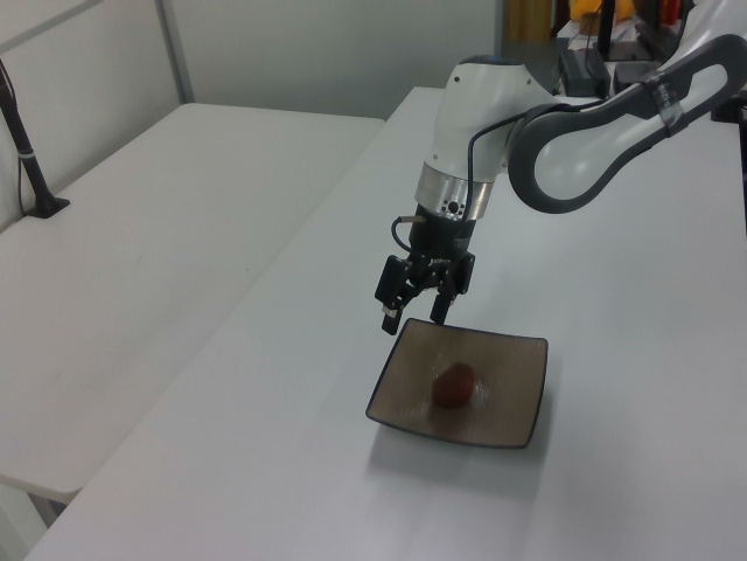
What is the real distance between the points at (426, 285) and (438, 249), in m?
0.06
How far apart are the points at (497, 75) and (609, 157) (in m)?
0.15
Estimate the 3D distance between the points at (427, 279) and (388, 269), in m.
0.05
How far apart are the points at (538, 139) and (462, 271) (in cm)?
26.3
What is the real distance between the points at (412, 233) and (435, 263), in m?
0.05
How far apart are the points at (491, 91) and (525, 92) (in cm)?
4.6
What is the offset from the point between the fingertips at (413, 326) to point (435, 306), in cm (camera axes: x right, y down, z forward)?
3.1, -2.5, 2.5
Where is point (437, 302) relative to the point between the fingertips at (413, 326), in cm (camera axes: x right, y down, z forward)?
3.3, -3.1, 2.3
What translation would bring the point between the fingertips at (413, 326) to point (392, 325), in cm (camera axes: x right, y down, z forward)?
-2.9, -0.4, -4.3
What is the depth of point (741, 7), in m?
0.71
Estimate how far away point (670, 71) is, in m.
0.70
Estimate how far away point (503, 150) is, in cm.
81.5
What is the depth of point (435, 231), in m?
0.84
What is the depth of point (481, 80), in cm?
76.6
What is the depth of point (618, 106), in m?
0.70
